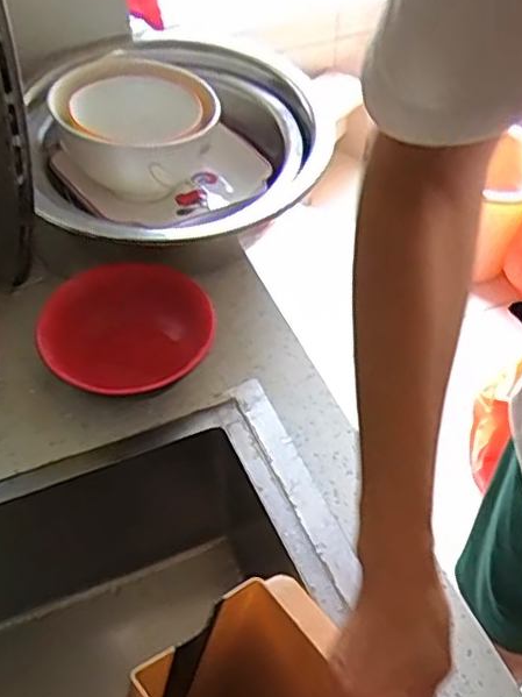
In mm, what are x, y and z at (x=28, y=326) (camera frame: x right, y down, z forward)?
(-210, -10, 664)

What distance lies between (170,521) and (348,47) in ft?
4.96

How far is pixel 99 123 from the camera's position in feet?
2.33

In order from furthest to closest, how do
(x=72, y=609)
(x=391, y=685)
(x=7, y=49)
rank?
(x=72, y=609)
(x=7, y=49)
(x=391, y=685)

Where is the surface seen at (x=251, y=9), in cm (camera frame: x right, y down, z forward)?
(-1.5, -66.5, 168.2)

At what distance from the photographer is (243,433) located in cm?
60.4

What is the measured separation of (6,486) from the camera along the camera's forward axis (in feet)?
1.86

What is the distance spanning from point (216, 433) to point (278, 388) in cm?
7.2

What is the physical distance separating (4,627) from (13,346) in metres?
0.27

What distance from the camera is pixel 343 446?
0.59 m

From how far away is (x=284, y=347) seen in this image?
26.41 inches

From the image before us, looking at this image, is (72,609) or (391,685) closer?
(391,685)

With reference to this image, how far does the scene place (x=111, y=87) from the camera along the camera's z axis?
73.7 centimetres

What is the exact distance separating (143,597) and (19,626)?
0.12m

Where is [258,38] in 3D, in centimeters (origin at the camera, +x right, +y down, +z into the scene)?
(-0.1, -63.0, 173.0)

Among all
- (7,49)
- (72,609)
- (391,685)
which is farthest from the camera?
(72,609)

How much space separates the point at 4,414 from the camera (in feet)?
2.01

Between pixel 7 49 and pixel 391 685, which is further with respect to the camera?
pixel 7 49

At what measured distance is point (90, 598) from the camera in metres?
0.68

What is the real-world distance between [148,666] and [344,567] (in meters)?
0.18

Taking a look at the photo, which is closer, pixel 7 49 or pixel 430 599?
pixel 430 599

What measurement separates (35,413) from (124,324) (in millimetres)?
110

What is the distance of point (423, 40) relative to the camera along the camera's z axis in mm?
293
